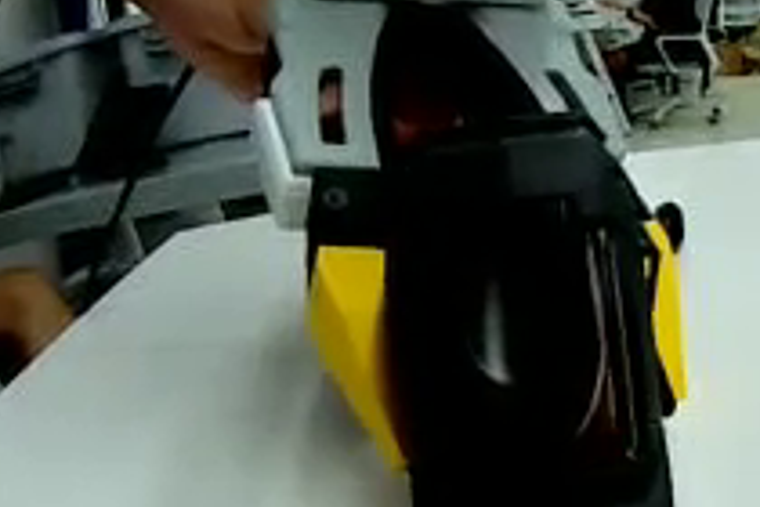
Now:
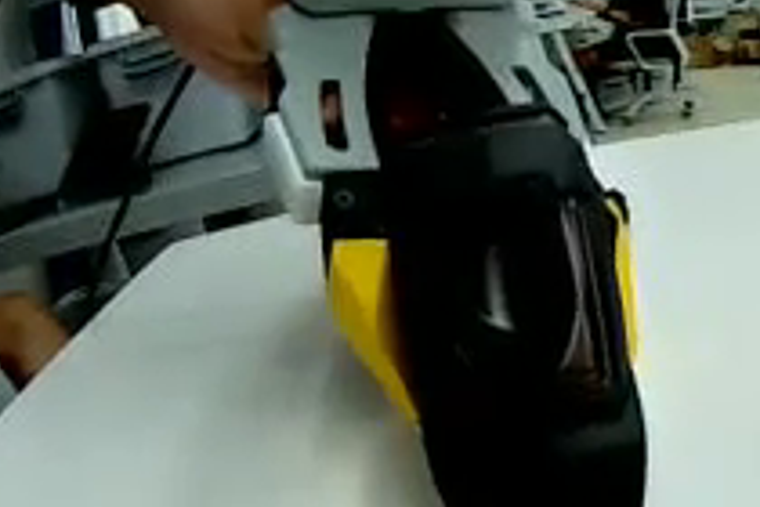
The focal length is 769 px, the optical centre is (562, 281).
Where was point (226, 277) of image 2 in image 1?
[230, 271]
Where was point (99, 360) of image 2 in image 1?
[91, 352]
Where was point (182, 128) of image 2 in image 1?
[196, 111]
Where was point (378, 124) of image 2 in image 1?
[382, 121]
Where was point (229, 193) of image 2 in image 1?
[245, 179]
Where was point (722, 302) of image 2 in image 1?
[748, 333]
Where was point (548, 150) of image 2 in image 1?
[578, 169]
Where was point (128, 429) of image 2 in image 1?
[109, 432]
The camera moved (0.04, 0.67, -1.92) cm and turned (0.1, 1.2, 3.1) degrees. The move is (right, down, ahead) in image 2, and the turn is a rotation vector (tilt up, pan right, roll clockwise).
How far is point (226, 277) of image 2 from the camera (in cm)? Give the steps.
In image 1: (230, 271)
Lens distortion: too large to triangulate
Depth by eye ≈ 39.4 cm
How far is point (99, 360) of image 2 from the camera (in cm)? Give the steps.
In image 1: (91, 352)
Lens distortion: too large to triangulate
Depth by eye ≈ 30.7 cm
